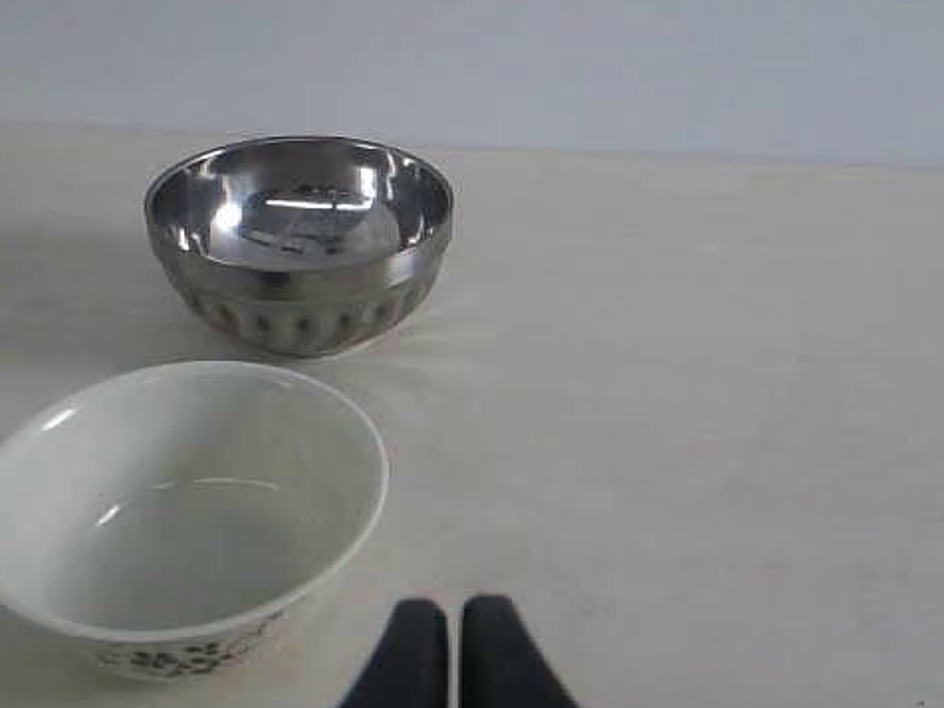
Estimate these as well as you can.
- the dimpled steel bowl at (300, 238) lateral offset from jaws: 2.9in to the left.
- the white bowl at (179, 512) lateral offset from jaws: 4.0in to the left.
- gripper advance needed to reach the dimpled steel bowl at (300, 238): 14.8in.
- the white bowl at (179, 512) depth along approach from the jaw tips: 9.0in.
